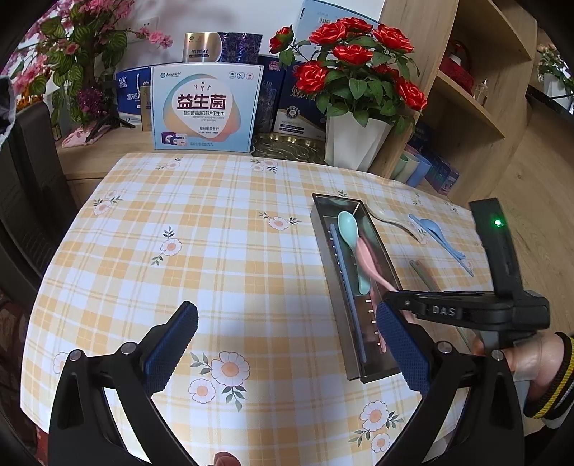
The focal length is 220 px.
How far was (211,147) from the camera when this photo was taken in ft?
1.713

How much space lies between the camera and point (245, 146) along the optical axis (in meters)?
0.538

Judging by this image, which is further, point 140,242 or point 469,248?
point 469,248

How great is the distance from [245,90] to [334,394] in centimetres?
58.1

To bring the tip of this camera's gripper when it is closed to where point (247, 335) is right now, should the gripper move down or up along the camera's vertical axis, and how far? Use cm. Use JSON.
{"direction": "down", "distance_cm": 7.1}

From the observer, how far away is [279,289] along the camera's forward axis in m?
0.271

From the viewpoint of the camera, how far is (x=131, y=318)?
19.6 cm

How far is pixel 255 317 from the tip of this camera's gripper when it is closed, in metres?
0.126

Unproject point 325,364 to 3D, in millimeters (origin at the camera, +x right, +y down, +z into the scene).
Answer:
(45, 141, 215)

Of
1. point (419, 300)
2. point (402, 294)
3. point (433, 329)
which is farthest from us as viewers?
point (433, 329)

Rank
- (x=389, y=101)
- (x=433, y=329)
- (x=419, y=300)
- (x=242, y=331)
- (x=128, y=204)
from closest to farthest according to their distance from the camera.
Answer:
(x=419, y=300) < (x=242, y=331) < (x=433, y=329) < (x=128, y=204) < (x=389, y=101)

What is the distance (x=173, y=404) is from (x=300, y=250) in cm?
26.2

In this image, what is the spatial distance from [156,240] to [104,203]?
0.159 metres

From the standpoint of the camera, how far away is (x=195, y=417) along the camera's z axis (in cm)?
14.7

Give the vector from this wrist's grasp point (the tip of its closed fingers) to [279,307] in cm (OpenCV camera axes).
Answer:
(-0.7, 4.7, 12.3)

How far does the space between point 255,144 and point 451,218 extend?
2.087ft

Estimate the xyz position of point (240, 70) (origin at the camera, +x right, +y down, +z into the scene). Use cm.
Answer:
(-10.2, -37.7, 38.2)

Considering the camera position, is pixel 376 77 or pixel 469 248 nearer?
pixel 376 77

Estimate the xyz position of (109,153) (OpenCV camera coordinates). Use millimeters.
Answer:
(-512, -245, 454)

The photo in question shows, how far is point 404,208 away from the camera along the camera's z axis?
48.9 cm

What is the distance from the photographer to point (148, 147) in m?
0.498

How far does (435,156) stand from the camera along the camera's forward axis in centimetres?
69.8

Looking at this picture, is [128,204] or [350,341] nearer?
[350,341]

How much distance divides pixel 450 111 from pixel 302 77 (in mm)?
753

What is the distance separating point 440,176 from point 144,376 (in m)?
0.952

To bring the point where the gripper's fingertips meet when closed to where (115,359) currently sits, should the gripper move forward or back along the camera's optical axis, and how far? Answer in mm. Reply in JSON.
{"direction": "back", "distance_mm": 77}

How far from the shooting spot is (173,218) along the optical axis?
0.311 metres
